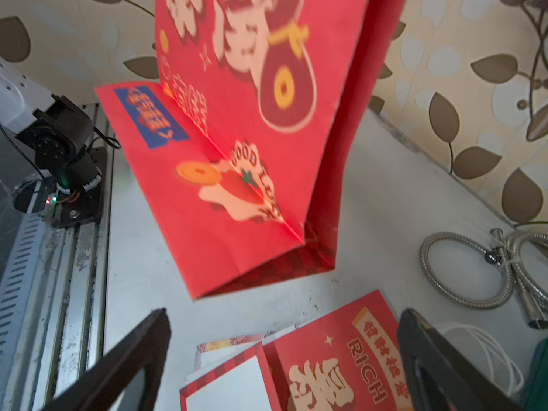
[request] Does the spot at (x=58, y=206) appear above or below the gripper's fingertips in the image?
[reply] Above
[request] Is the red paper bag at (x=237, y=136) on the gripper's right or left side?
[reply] Left
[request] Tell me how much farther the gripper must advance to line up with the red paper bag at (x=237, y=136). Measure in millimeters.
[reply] 73 mm
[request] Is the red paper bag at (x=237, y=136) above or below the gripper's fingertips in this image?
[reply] Above
